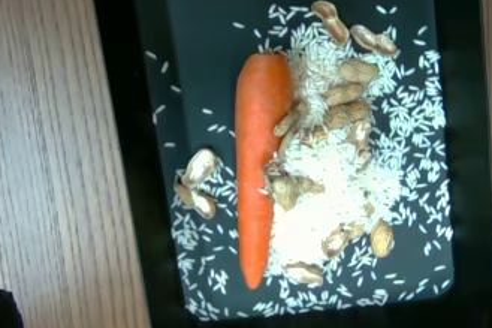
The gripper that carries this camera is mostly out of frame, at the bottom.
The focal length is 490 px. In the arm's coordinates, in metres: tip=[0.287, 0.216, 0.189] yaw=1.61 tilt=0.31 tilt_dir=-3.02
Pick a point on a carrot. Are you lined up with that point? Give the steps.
Carrot: pixel (266, 90)
Spot straight below the gripper: (260, 165)
Error right in the image ≈ 0.004 m
Error up in the image ≈ 0.040 m
Image right, in the arm's axes = (cos(yaw), sin(yaw)) = (cos(1.61), sin(1.61)) = (-0.039, 0.999)
Image up, in the arm's axes = (-sin(yaw), cos(yaw)) = (-0.999, -0.039)
Move = error right · image right + error up · image up = 0.004 · (-0.039, 0.999) + 0.040 · (-0.999, -0.039) = (-0.040, 0.002) m
Target = tip + move = (0.287, 0.216) + (-0.040, 0.002) = (0.247, 0.218) m
Distance to move = √((-0.040)² + 0.002²) = 0.040 m
Lined up (within 0.02 m)? 0.040 ≥ 0.02, so no
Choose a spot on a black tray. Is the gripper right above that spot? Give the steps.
Black tray: pixel (432, 325)
Spot straight below the gripper: (260, 165)
Error right in the image ≈ 0.106 m
Error up in the image ≈ -0.101 m
Image right, in the arm's axes = (cos(yaw), sin(yaw)) = (cos(1.61), sin(1.61)) = (-0.039, 0.999)
Image up, in the arm's axes = (-sin(yaw), cos(yaw)) = (-0.999, -0.039)
Move = error right · image right + error up · image up = 0.106 · (-0.039, 0.999) + (-0.101) · (-0.999, -0.039) = (0.097, 0.110) m
Target = tip + move = (0.287, 0.216) + (0.097, 0.110) = (0.384, 0.326) m
Distance to move = √(0.097² + 0.110²) = 0.147 m
Lined up (within 0.02 m)? 0.147 ≥ 0.02, so no
